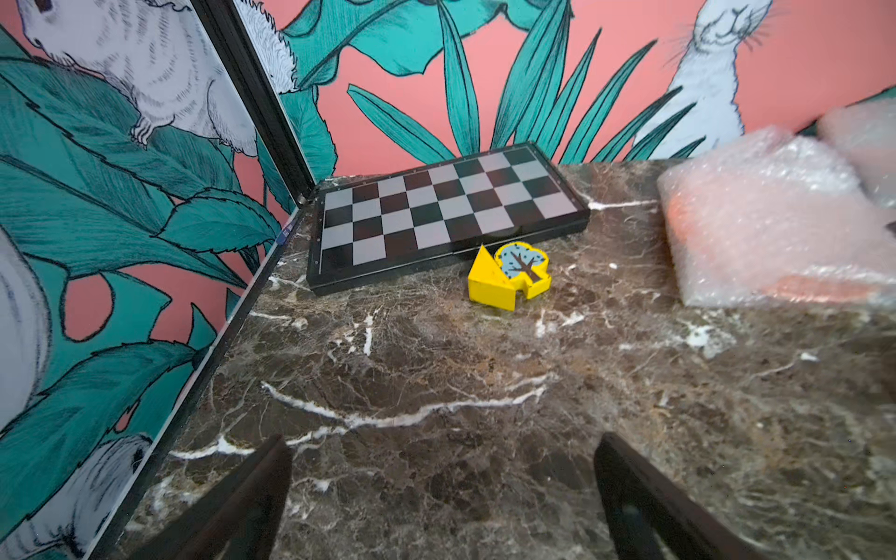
The planar move that aligns the end effector with the bubble wrap sheet located at (776, 228) is 27 cm right and 0 cm up.
The bubble wrap sheet located at (776, 228) lies at roughly 25 cm from the camera.
